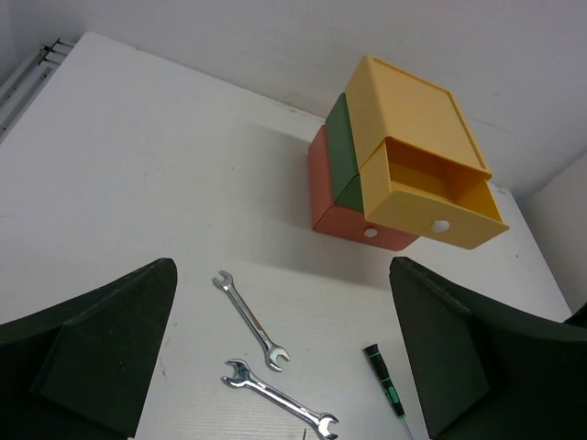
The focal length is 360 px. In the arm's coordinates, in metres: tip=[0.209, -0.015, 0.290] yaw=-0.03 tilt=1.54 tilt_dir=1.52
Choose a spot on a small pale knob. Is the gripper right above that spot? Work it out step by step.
Small pale knob: at (441, 225)
Spot straight below the gripper: (173, 401)
Gap right in the image ≈ 0.264 m
Gap up in the image ≈ 0.192 m
Image right, in the arm's axes = (cos(yaw), sin(yaw)) = (cos(-0.03), sin(-0.03)) = (1.000, -0.030)
Image up, in the arm's axes = (-sin(yaw), cos(yaw)) = (0.030, 1.000)
Move = gap right · image right + gap up · image up = 0.264 · (1.000, -0.030) + 0.192 · (0.030, 1.000) = (0.270, 0.184) m
Goal = tip + move = (0.209, -0.015) + (0.270, 0.184) = (0.479, 0.169) m
Length of the move = √(0.270² + 0.184²) = 0.327 m
Lined up (within 0.02 m)? 0.327 ≥ 0.02, so no
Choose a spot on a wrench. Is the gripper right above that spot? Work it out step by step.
Wrench: at (271, 348)
Spot straight below the gripper: (173, 401)
Gap right in the image ≈ 0.107 m
Gap up in the image ≈ 0.069 m
Image right, in the arm's axes = (cos(yaw), sin(yaw)) = (cos(-0.03), sin(-0.03)) = (1.000, -0.030)
Image up, in the arm's axes = (-sin(yaw), cos(yaw)) = (0.030, 1.000)
Move = gap right · image right + gap up · image up = 0.107 · (1.000, -0.030) + 0.069 · (0.030, 1.000) = (0.109, 0.066) m
Goal = tip + move = (0.209, -0.015) + (0.109, 0.066) = (0.318, 0.051) m
Length of the move = √(0.109² + 0.066²) = 0.127 m
Lined up (within 0.02 m)? 0.127 ≥ 0.02, so no
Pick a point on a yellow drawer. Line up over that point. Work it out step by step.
Yellow drawer: at (410, 205)
Spot straight below the gripper: (173, 401)
Gap right in the image ≈ 0.205 m
Gap up in the image ≈ 0.192 m
Image right, in the arm's axes = (cos(yaw), sin(yaw)) = (cos(-0.03), sin(-0.03)) = (1.000, -0.030)
Image up, in the arm's axes = (-sin(yaw), cos(yaw)) = (0.030, 1.000)
Move = gap right · image right + gap up · image up = 0.205 · (1.000, -0.030) + 0.192 · (0.030, 1.000) = (0.211, 0.186) m
Goal = tip + move = (0.209, -0.015) + (0.211, 0.186) = (0.420, 0.171) m
Length of the move = √(0.211² + 0.186²) = 0.281 m
Already lined up (within 0.02 m)? 0.281 ≥ 0.02, so no
